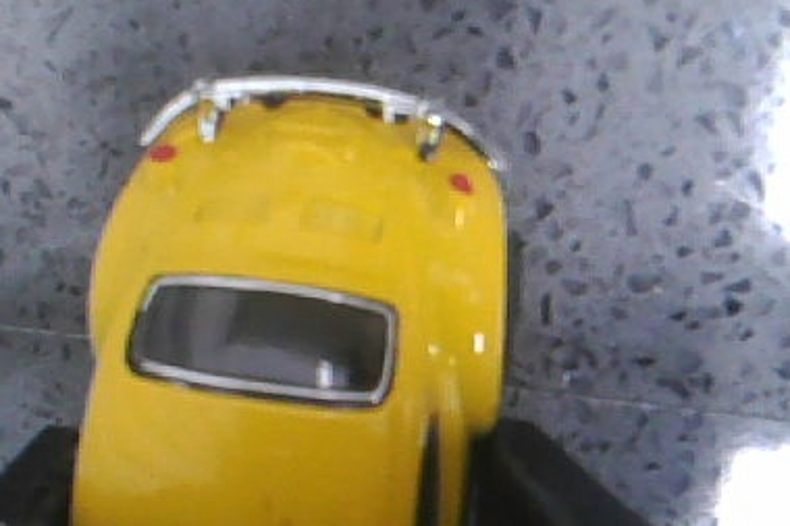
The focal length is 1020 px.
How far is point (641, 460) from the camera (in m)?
0.120
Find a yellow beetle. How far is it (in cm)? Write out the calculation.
Position in the image: (298, 292)
Opposite edges: (83, 429), (464, 461)
Size in the image = √((464 − 83)² + (461 − 429)²) = 382 px
Physical size ≈ 3.7 cm
Depth = focal length × physical size ÷ size in the image = 1020 × 3.7 ÷ 382 = 9.9 cm
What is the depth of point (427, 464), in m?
0.096
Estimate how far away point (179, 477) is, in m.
0.092
